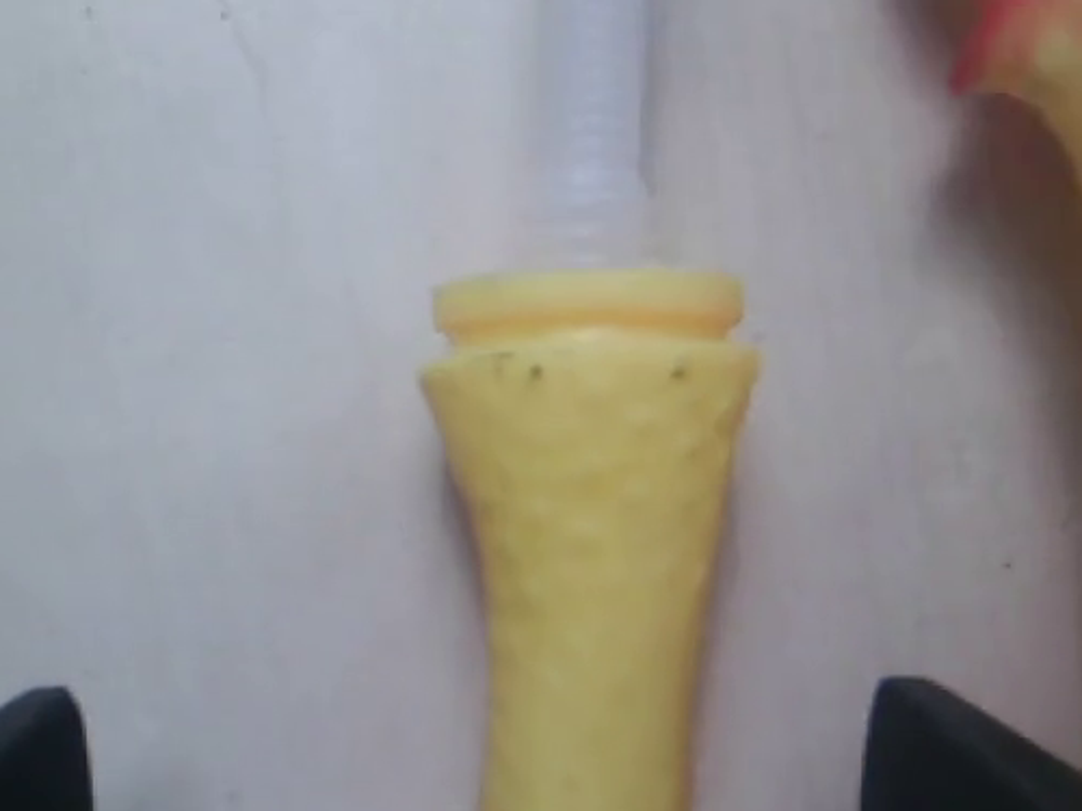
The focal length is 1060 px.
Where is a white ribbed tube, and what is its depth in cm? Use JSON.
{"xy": [589, 221], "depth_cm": 14.7}
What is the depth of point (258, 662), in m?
0.142
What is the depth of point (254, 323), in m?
0.144
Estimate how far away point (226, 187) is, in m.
0.145
